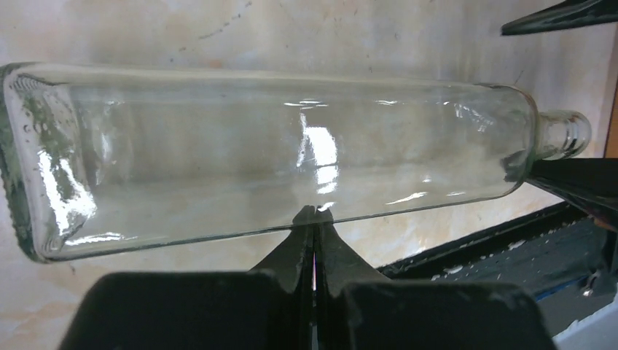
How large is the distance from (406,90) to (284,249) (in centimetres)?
11.5

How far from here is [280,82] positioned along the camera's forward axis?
0.143 meters

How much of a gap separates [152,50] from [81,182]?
58 mm

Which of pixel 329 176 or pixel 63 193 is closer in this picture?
pixel 63 193

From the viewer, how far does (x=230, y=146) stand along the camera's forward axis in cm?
14.1

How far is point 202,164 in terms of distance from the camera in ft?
0.454

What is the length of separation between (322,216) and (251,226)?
43 millimetres

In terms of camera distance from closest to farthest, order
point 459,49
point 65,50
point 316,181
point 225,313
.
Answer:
point 225,313 < point 65,50 < point 316,181 < point 459,49

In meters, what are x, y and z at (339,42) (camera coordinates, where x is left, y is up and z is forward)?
(-0.012, 0.064, 0.152)

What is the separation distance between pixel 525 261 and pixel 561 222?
49 mm

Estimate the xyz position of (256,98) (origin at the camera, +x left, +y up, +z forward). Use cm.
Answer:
(2.5, 3.4, 14.0)

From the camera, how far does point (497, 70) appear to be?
0.642 ft

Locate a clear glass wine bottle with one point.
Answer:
(278,152)

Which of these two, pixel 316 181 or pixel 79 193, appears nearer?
pixel 79 193

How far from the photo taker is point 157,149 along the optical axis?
13.0cm

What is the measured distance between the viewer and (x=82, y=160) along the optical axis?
11.9 cm

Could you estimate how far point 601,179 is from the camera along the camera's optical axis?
16.8cm

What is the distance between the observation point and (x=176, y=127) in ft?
0.430
